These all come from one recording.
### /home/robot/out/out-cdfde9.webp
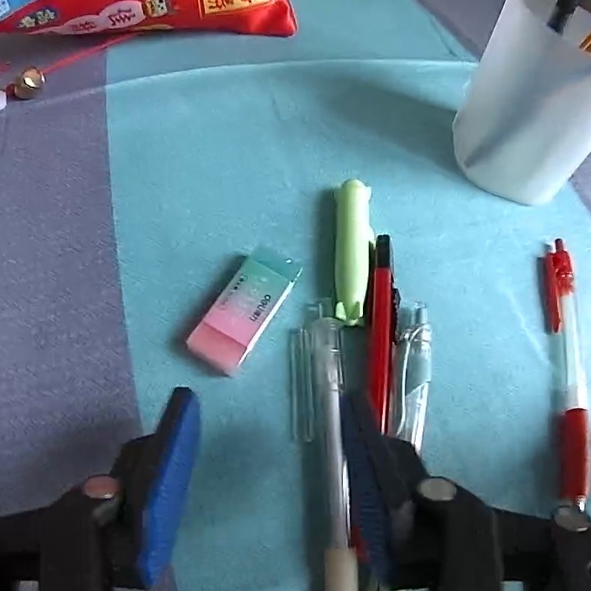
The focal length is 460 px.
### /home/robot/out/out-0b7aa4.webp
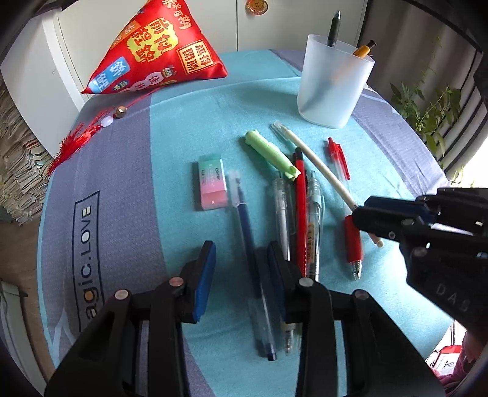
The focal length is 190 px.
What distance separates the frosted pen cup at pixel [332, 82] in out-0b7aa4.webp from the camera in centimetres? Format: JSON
{"answer_cm": 14.2}
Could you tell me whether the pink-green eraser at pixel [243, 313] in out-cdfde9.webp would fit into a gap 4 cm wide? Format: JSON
{"answer": true}
